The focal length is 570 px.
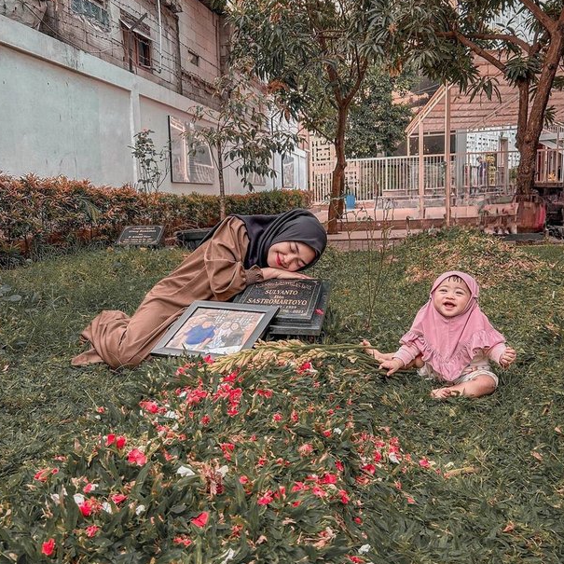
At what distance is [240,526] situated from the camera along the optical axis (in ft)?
4.80

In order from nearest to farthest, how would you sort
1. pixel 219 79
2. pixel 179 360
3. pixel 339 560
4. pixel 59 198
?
pixel 339 560 < pixel 179 360 < pixel 59 198 < pixel 219 79

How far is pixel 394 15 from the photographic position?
25.7ft

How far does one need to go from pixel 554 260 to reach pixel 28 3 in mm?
8362

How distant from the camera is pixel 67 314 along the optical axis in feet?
15.8

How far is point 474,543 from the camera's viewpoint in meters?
1.80

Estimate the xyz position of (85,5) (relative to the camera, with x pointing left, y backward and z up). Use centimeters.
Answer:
(360, -1040, 506)

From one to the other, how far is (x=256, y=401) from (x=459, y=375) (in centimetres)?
131

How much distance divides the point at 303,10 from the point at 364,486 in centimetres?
997

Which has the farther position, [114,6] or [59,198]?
[114,6]

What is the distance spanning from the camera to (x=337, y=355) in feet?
10.1

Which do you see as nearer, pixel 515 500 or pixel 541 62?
pixel 515 500

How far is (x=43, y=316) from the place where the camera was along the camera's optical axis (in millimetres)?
4672

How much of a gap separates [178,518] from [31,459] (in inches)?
51.1

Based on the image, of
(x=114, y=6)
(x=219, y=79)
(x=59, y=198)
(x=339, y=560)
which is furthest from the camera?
(x=114, y=6)

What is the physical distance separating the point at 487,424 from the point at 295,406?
1003 mm

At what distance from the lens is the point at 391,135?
1022 inches

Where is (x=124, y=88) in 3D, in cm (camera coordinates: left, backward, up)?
(319, -1151, 392)

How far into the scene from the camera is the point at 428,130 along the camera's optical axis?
16.0 meters

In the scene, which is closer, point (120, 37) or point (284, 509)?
point (284, 509)

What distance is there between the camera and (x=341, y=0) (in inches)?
413

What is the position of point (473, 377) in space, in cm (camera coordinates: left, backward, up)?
(-102, -304, -51)

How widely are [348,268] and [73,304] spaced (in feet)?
11.7
